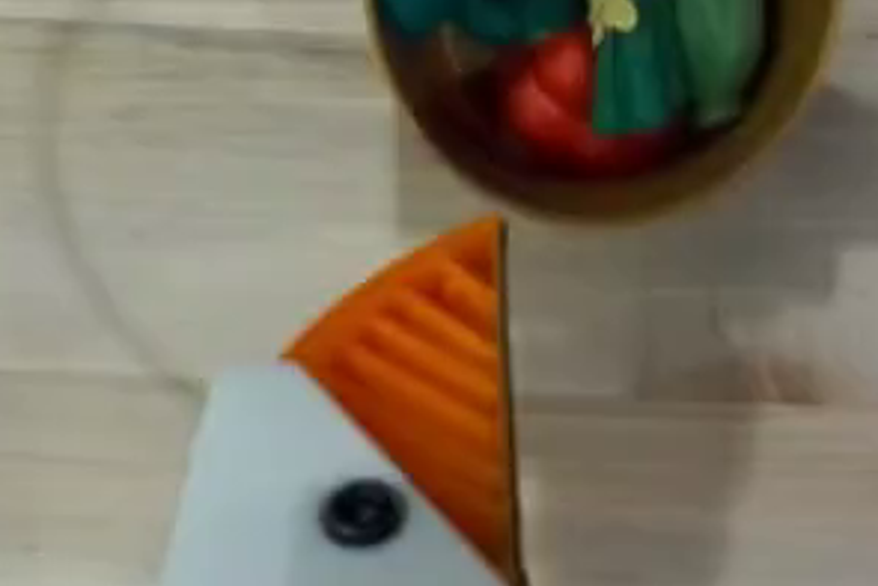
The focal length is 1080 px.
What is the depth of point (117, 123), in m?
0.416
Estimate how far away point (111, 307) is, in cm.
41.9
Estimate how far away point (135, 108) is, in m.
0.416
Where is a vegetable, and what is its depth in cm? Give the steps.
Position in the image: (546, 72)
Edges: (522, 51), (623, 172)
Span in pixels = √((623 − 522)² + (172 − 51)²) = 158 px
Real span ≈ 5.0 cm
Distance from the camera = focal length × real span ÷ span in pixels = 1080 × 5.0 ÷ 158 = 34.2 cm
